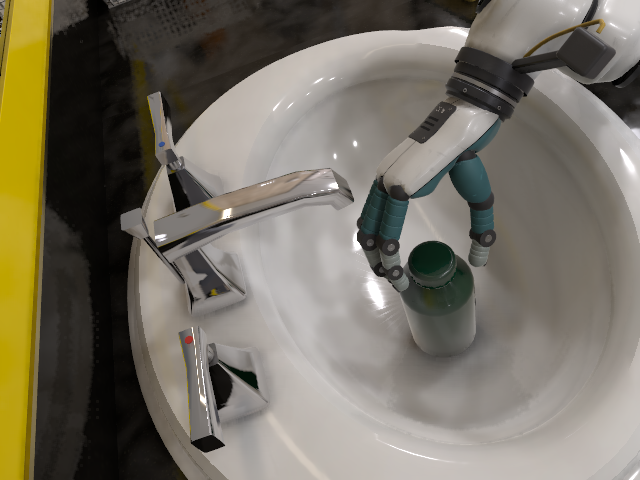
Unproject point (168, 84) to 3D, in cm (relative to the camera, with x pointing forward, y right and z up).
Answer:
(77.6, -19.8, 20.3)

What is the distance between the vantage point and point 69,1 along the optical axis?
0.812m

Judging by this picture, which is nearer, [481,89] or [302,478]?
[302,478]

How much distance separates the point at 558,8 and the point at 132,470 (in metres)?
0.488

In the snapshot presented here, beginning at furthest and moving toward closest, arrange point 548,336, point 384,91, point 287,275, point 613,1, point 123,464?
point 384,91 > point 287,275 > point 548,336 > point 123,464 > point 613,1

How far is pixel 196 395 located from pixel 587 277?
0.358m

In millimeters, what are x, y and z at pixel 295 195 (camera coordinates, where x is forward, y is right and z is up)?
(459, -19, 34)

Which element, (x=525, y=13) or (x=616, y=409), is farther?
(x=525, y=13)

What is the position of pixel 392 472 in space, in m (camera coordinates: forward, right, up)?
(0.408, 0.050, -0.160)

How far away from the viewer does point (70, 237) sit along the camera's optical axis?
1.810 feet

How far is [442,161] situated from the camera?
1.530 ft

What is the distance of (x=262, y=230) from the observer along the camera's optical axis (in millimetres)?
614

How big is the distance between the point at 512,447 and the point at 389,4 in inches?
22.31

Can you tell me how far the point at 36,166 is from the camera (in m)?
0.542

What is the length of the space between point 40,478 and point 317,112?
1.553 ft

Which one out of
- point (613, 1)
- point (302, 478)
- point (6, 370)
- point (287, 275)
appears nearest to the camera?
point (6, 370)

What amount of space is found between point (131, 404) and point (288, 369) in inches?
5.90

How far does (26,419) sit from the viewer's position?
0.394m

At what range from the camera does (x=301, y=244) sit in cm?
66.9

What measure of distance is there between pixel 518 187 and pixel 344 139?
213mm

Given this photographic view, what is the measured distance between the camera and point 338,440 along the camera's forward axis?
16.94 inches

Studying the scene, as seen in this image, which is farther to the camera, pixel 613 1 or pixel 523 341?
pixel 523 341

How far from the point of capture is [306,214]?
69.1 cm
